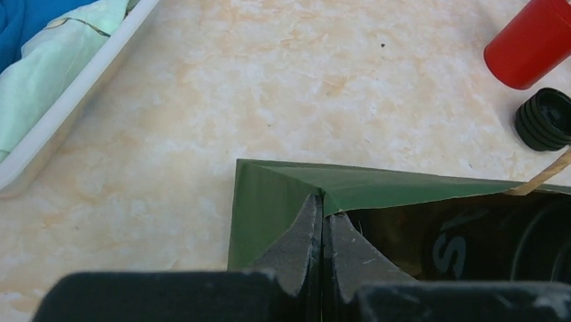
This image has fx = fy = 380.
**Question:** How far away from the viewer does the point at (97, 6) sit?
1: 0.36 meters 2: 0.57 meters 3: 0.23 meters 4: 0.90 meters
**Answer:** 1

**Question:** Measure how much further back the point at (541, 44) is relative to the point at (161, 218).
1: 0.22 meters 2: 0.15 meters
**Answer:** 2

**Question:** For this photo, is the point at (195, 141) or the point at (289, 273) closer to the camera?
1: the point at (289, 273) 2: the point at (195, 141)
**Answer:** 1

**Question:** Please identify which of the point at (503, 42) and the point at (96, 293) is nearest the camera.
1: the point at (96, 293) 2: the point at (503, 42)
**Answer:** 1

**Question:** distance from the point at (503, 42) to the point at (541, 44)?
1: 0.04 meters 2: 0.06 meters
**Answer:** 2

